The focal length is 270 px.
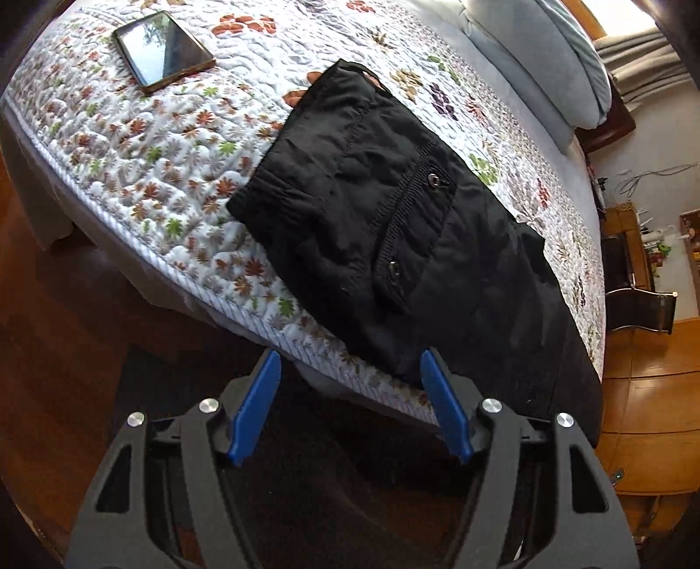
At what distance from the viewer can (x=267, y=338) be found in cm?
20.4

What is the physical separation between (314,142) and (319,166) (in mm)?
19

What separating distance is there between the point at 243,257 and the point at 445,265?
17.1 centimetres

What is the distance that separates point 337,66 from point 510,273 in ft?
0.992

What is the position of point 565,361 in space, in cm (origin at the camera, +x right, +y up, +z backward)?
(43.7, -15.0, -40.8)

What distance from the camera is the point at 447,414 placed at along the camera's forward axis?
0.080 m

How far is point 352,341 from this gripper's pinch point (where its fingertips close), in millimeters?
83

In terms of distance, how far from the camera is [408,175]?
0.714ft

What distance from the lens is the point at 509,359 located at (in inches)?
11.23

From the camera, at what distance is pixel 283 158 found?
0.153m

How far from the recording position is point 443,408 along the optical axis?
0.083 m

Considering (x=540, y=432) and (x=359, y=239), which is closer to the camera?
(x=540, y=432)

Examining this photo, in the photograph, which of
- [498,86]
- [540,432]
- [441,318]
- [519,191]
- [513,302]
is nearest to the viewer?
[540,432]

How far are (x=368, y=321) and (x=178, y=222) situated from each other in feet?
0.545

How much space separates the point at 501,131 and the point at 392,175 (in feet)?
1.680

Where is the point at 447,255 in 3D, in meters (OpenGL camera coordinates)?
(0.087, 0.030, -0.233)

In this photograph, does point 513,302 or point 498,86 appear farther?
point 498,86

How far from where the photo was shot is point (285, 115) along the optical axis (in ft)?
0.673

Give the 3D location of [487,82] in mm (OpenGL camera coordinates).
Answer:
(395, 601, -538)

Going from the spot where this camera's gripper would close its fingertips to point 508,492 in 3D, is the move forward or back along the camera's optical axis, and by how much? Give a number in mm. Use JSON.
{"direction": "back", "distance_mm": 91}

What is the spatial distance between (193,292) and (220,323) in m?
0.038

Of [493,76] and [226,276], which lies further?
[493,76]

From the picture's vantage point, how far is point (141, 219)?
0.520 feet

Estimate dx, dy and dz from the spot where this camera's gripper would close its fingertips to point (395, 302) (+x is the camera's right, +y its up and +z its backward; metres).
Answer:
(0.033, 0.024, -0.074)

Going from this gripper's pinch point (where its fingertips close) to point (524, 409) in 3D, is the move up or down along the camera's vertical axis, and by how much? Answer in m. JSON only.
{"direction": "down", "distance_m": 0.144}

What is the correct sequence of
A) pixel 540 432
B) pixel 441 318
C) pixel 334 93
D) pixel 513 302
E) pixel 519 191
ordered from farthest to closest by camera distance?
pixel 519 191
pixel 513 302
pixel 441 318
pixel 334 93
pixel 540 432

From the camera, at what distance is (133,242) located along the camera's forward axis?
15.7 centimetres
